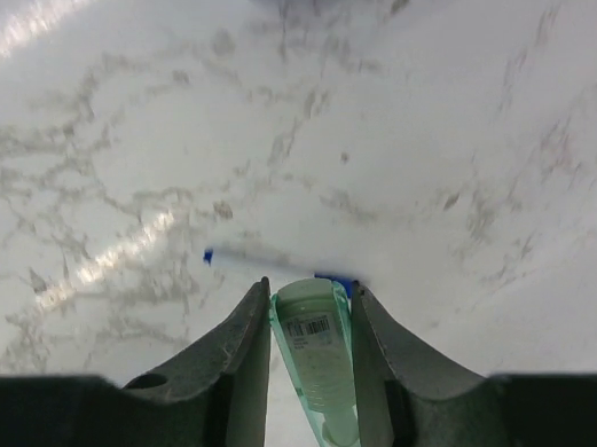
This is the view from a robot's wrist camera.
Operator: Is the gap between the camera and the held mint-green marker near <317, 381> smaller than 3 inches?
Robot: No.
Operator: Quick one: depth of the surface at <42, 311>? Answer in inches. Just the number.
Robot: 11
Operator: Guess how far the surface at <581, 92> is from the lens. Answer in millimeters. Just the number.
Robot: 293
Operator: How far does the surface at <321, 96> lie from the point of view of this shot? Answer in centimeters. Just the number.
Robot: 27
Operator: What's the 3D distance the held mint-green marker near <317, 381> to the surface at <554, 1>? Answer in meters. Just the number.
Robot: 0.28
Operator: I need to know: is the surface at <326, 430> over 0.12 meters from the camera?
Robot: Yes.
